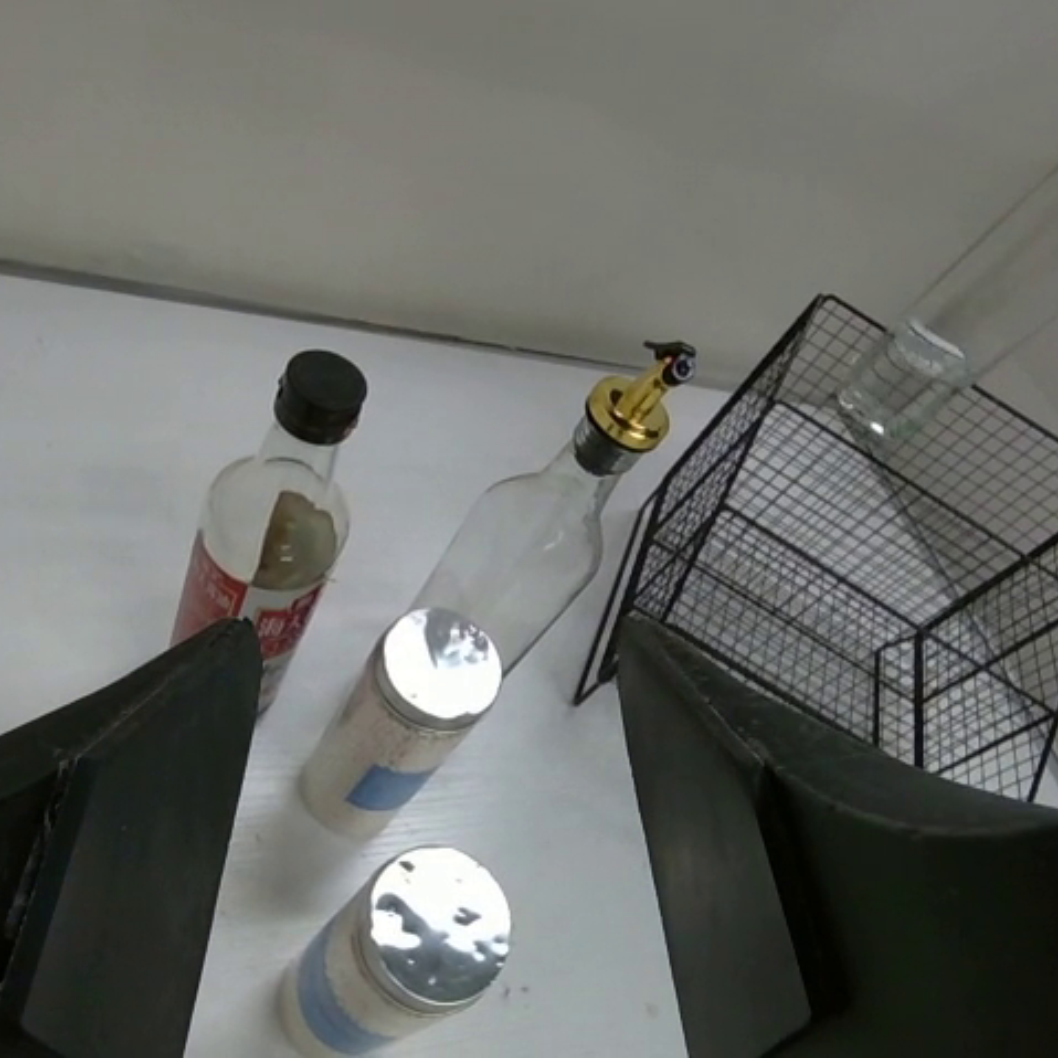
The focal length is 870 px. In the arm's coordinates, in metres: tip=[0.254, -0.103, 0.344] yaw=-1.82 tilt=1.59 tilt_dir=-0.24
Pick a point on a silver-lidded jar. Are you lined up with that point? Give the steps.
Silver-lidded jar: at (411, 953)
Going straight down, the gripper lands at: (186, 1021)
Gap right in the image ≈ 0.063 m
Gap up in the image ≈ 0.001 m
Image right, in the arm's axes = (cos(yaw), sin(yaw)) = (cos(-1.82), sin(-1.82)) = (-0.247, -0.969)
Image up, in the arm's axes = (-sin(yaw), cos(yaw)) = (0.969, -0.247)
Move = gap right × image right + gap up × image up = 0.063 × (-0.247, -0.969) + 0.001 × (0.969, -0.247) = (-0.015, -0.061) m
Target = tip + move = (0.254, -0.103) + (-0.015, -0.061) = (0.239, -0.164) m
Distance to move = √((-0.015)² + (-0.061)²) = 0.063 m
Lined up (within 0.02 m)? 0.063 ≥ 0.02, so no
